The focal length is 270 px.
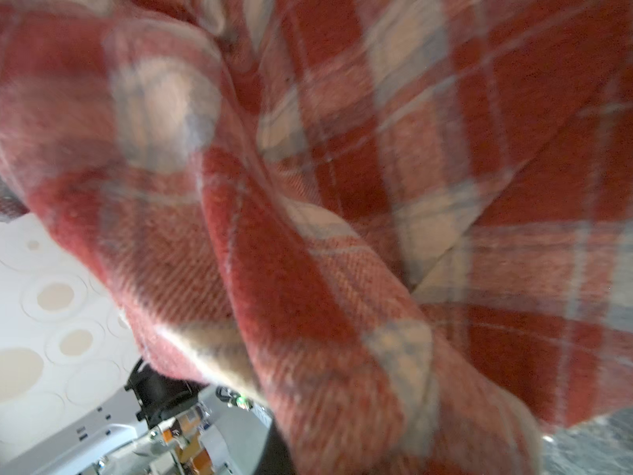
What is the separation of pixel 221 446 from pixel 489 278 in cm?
85.4

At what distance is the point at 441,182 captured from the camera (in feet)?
0.434

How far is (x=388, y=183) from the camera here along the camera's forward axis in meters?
0.146

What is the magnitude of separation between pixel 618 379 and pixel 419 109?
0.146 metres

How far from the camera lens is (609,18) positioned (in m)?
0.089

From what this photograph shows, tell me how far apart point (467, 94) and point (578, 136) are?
0.043 meters

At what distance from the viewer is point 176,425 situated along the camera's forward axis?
717 millimetres

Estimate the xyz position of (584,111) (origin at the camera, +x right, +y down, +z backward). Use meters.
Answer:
(0.098, -0.043, -0.100)

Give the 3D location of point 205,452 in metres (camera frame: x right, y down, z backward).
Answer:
(-0.300, 0.540, -0.707)

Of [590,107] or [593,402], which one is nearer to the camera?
[590,107]

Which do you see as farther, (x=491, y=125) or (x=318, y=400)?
(x=491, y=125)

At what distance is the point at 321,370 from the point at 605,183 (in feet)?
0.406

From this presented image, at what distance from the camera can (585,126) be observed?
0.330ft

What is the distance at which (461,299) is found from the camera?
144mm

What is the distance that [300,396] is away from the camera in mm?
62

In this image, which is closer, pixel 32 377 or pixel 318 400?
pixel 318 400

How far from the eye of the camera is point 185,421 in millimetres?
723
